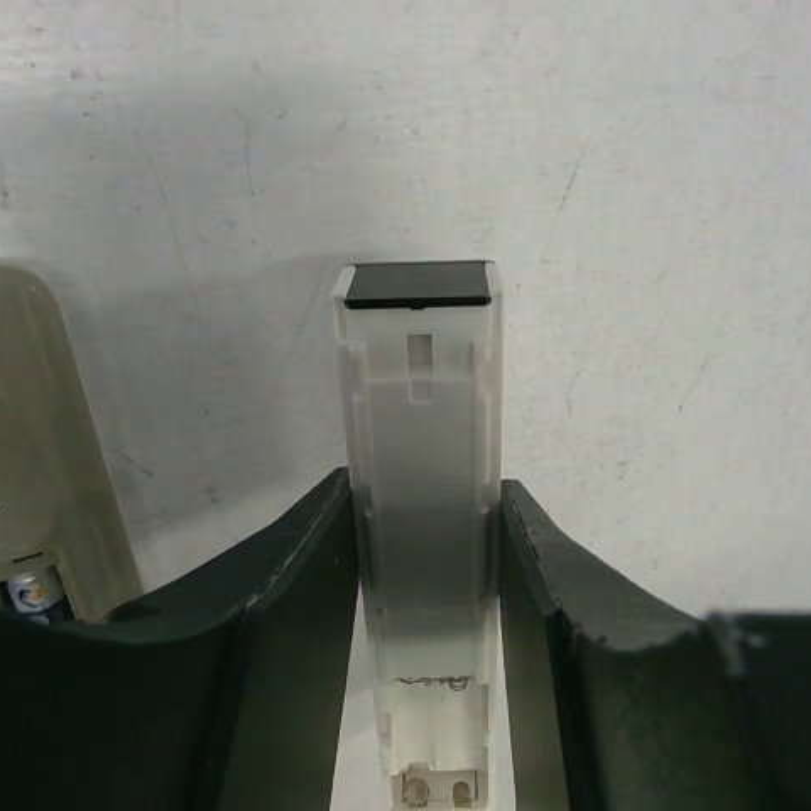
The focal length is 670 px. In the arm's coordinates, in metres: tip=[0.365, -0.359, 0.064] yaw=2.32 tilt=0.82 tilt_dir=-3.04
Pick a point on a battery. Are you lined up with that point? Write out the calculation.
Battery: at (36, 592)
Where the gripper would land if lowered vertically: (428, 489)
Error right in the picture: about -0.079 m
Error up in the picture: about -0.016 m
Picture right, in the arm's axes = (cos(yaw), sin(yaw)) = (cos(2.32), sin(2.32)) = (-0.681, 0.732)
Picture up, in the arm's axes = (-sin(yaw), cos(yaw)) = (-0.732, -0.681)
Move = error right * picture right + error up * picture up = -0.079 * (-0.681, 0.732) + (-0.016) * (-0.732, -0.681) = (0.066, -0.047) m
New position = tip + move = (0.365, -0.359) + (0.066, -0.047) = (0.431, -0.406) m
Length of the move = sqrt(0.066^2 + (-0.047)^2) = 0.081 m
Lined up (within 0.02 m)? 0.081 >= 0.02, so no
